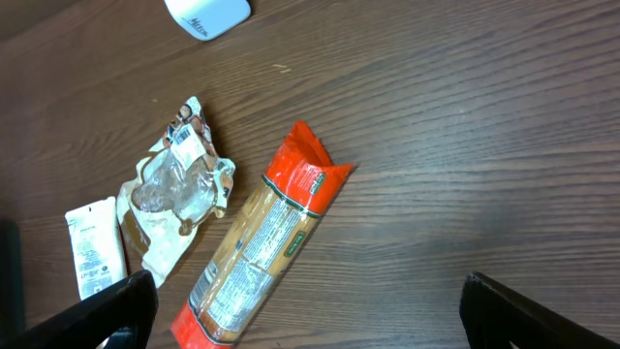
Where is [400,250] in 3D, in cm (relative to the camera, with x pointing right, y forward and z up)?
(9.4, 31.5, -7.8)

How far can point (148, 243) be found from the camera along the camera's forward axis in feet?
1.355

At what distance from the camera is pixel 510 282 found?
0.909ft

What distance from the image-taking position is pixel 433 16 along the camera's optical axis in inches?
12.56

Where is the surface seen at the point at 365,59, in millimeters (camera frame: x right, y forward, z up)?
(64, 344, 124)

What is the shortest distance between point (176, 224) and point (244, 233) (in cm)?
11.8

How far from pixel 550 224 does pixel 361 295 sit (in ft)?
0.603

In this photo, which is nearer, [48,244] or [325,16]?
[325,16]

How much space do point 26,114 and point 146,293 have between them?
725mm

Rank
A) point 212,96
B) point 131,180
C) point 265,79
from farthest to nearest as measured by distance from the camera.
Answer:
1. point 131,180
2. point 212,96
3. point 265,79

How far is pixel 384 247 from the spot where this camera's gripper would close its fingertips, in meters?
0.244

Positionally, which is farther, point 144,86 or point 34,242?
point 34,242

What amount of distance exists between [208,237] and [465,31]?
0.376 metres

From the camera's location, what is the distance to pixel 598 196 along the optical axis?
25.8cm

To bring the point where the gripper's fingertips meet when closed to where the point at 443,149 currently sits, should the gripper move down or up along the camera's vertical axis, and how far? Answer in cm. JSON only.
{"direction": "up", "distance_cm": 5.8}

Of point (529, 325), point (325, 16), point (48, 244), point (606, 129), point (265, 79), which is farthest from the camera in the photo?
point (48, 244)

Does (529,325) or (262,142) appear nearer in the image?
(529,325)

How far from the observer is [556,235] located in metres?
0.266

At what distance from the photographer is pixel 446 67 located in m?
0.311

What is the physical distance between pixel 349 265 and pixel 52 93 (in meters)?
0.614

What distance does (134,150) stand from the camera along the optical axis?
1.558ft

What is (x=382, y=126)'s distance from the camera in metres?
0.332

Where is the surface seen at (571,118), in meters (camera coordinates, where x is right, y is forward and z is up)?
(0.228, 0.268, 0.047)

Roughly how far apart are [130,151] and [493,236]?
19.30 inches

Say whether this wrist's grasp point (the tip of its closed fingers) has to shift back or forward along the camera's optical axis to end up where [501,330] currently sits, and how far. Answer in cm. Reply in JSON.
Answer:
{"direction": "back", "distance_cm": 1.8}

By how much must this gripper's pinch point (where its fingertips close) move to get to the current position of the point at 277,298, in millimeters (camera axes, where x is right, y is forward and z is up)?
(-34, 269, -110)

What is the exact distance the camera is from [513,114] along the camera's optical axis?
0.285 meters
